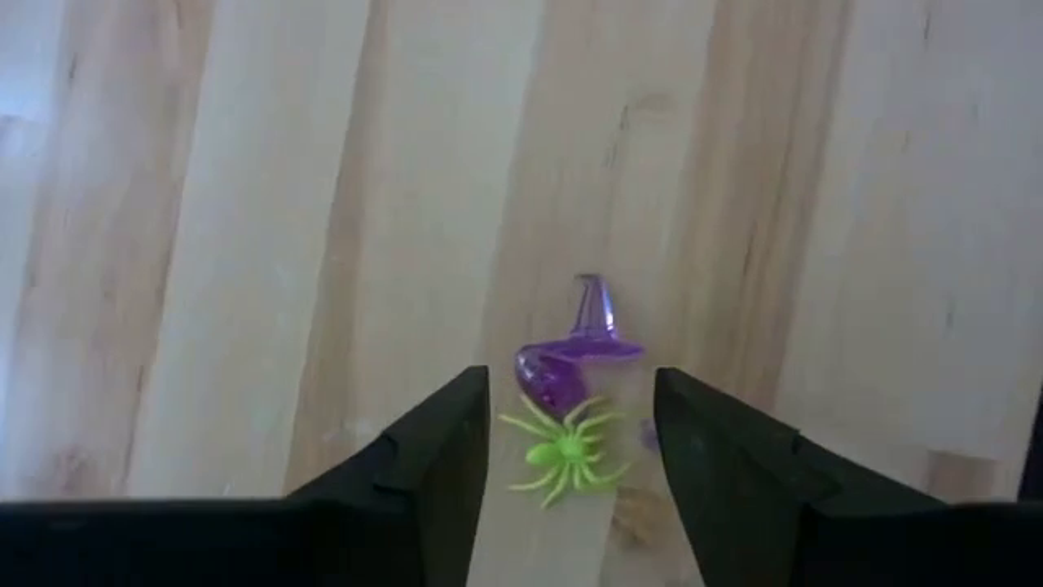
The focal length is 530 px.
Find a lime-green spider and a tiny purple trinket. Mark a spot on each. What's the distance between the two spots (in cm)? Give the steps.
Lime-green spider: at (566, 454), depth ≈ 13.8 cm
Tiny purple trinket: at (548, 361), depth ≈ 13.8 cm
Difference across the image ≈ 2.5 cm
Depth difference = 13.8 - 13.8 = 0.0 cm
Total distance = sqrt(difference across the image^2 + depth difference^2) = sqrt(2.5^2 + 0.0^2) = 2.5 cm
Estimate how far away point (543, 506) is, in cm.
14.0
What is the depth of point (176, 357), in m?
0.147
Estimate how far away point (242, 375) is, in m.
0.145
